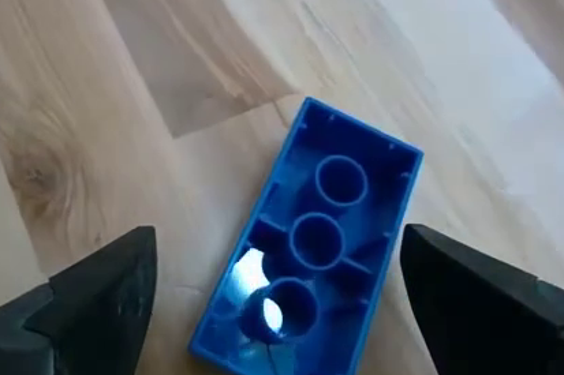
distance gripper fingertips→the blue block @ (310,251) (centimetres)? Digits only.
0.9

